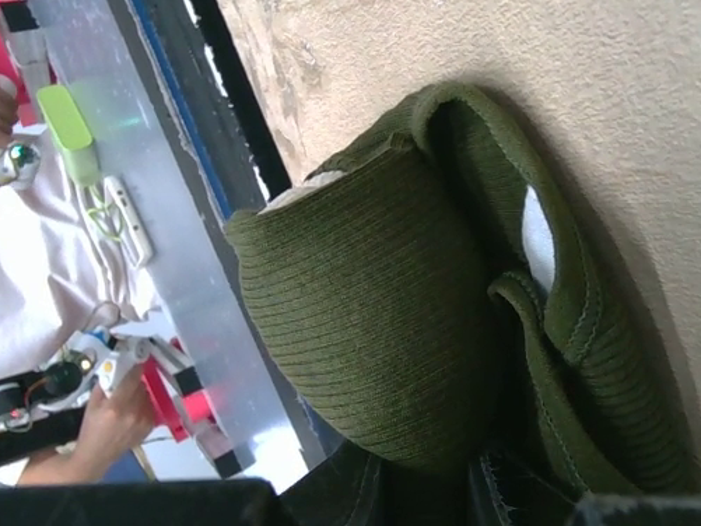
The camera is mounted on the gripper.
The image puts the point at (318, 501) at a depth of 8.3 centimeters.
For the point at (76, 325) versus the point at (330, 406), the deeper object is the point at (76, 325).
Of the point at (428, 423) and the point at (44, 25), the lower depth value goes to the point at (428, 423).
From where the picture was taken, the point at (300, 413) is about 32.7 centimeters away.
